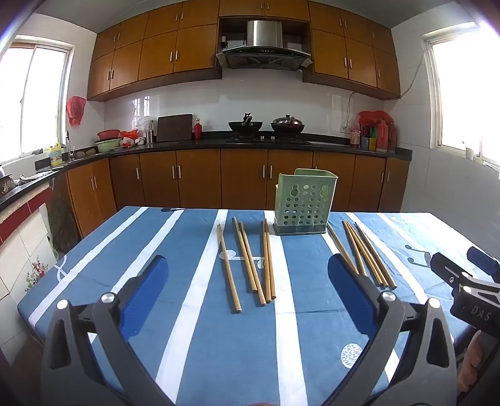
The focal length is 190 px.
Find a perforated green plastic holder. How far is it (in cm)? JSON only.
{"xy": [304, 203], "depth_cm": 41.5}
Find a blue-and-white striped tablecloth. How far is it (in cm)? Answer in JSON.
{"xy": [193, 328], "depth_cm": 20.5}
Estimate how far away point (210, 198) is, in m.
1.651
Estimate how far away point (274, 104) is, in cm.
188.3
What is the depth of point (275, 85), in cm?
180.4
